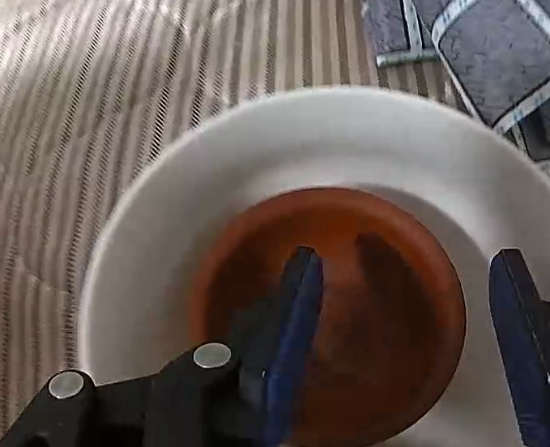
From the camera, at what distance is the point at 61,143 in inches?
8.21

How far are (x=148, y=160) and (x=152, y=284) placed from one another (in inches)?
3.36

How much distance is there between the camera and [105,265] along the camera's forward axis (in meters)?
0.117

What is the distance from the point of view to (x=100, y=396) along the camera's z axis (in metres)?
0.082

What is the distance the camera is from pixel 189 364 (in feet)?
0.272

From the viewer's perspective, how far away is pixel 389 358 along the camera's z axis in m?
0.121

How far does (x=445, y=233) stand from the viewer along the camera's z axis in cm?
13.3

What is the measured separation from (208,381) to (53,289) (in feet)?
0.422

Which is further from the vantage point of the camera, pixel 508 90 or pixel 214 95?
pixel 214 95

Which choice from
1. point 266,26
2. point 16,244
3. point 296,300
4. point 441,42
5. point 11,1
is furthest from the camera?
point 11,1

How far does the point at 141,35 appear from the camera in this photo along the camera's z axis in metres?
0.228

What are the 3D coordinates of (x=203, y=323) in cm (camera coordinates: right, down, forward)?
(-2.0, 2.7, 13.1)

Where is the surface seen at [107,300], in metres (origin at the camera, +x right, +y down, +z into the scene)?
(-0.041, 0.019, 0.115)

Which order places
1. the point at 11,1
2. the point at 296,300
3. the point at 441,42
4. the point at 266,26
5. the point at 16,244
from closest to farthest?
the point at 296,300
the point at 441,42
the point at 16,244
the point at 266,26
the point at 11,1

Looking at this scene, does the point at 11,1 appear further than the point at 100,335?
Yes

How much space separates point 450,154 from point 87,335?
101mm

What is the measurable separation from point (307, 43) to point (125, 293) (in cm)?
14.3

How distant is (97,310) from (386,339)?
0.071 meters

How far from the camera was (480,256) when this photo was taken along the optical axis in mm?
127

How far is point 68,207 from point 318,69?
0.121 metres

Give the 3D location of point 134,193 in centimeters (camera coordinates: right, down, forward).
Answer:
(-3.6, -0.6, 12.3)

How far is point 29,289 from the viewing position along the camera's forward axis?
0.184m

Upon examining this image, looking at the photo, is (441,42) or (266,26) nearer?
(441,42)
